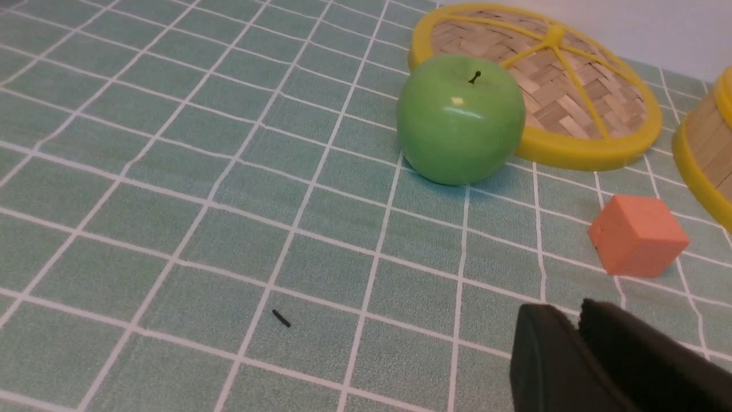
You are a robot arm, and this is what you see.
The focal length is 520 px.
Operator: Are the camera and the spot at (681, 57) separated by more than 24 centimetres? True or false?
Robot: True
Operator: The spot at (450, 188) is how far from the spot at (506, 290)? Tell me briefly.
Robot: Just about 8.0 centimetres.
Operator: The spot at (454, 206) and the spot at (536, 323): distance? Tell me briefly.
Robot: roughly 22.5 centimetres
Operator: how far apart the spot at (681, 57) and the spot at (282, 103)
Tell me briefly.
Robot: Best guess: 41.4 centimetres.
